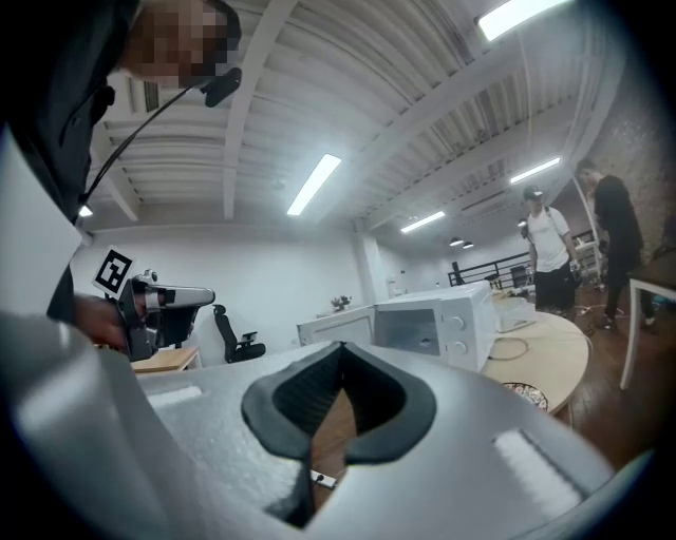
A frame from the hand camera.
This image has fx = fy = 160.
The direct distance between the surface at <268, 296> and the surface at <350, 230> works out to 2.61 meters.
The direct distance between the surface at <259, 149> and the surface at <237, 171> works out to 0.52 meters.
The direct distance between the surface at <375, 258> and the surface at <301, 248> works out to 1.92 meters.
